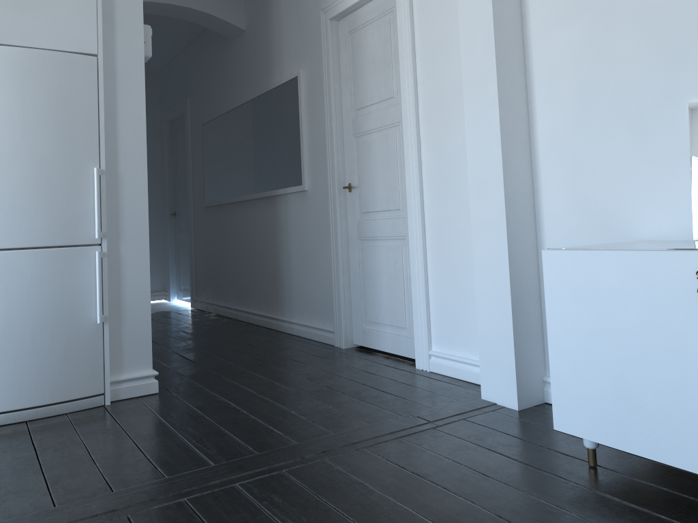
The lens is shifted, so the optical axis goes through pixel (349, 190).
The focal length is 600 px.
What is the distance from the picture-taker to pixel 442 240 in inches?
132

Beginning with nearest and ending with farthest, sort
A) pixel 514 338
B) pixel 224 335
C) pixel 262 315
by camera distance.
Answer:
pixel 514 338 < pixel 224 335 < pixel 262 315

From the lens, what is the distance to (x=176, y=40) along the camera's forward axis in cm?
694

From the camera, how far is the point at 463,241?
3213mm

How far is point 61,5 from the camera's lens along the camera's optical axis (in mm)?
3079

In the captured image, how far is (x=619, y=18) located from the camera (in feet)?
8.02

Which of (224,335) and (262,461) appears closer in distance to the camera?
(262,461)

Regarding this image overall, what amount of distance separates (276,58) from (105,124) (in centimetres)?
217

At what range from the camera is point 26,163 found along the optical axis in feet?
9.57

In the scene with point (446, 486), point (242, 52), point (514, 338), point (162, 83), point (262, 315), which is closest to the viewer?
point (446, 486)

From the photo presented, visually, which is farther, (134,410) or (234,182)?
(234,182)

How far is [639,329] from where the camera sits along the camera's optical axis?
179 centimetres

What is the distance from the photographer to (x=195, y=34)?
6761 millimetres

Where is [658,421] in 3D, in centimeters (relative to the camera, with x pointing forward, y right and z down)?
(174, 90, 67)

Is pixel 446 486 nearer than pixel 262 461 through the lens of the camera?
Yes

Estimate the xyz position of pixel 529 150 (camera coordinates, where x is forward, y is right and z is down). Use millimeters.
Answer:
(2822, 851, -188)

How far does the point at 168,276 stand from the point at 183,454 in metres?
5.72

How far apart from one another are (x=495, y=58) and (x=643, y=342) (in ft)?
4.75

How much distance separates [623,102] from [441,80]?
3.71ft

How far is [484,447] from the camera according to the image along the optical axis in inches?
88.1

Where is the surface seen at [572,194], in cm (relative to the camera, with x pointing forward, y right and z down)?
(264, 98, 2)

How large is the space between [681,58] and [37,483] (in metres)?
2.78

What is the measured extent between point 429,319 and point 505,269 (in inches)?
34.4
